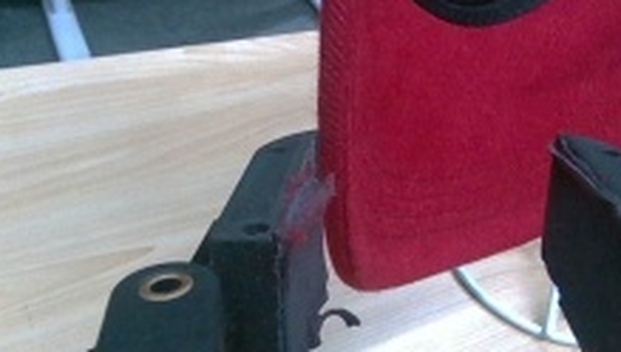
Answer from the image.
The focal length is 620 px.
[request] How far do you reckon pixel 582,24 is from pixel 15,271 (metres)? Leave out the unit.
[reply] 0.28
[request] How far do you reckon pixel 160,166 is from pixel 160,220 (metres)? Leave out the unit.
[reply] 0.05
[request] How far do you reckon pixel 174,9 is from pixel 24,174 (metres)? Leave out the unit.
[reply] 1.52
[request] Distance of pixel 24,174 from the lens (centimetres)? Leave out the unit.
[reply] 37
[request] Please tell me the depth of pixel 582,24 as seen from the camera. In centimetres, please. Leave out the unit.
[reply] 16
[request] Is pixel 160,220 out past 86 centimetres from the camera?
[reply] no
